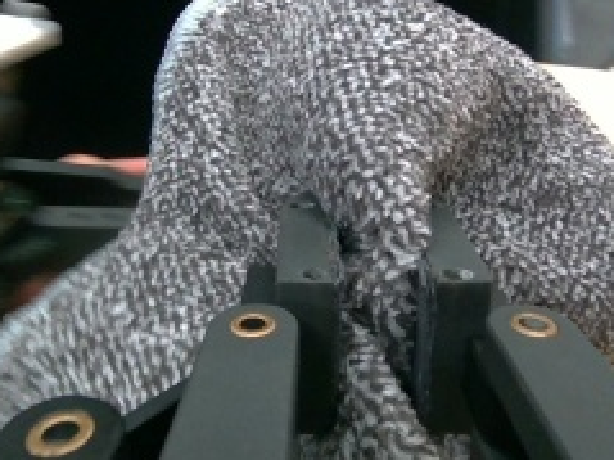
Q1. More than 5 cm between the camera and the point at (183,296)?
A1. Yes.

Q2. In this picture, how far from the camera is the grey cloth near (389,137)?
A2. Approx. 9.4 cm.

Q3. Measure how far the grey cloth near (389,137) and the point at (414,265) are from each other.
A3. Approx. 2.3 cm.

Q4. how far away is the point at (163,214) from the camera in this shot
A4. Approx. 10.8 cm.

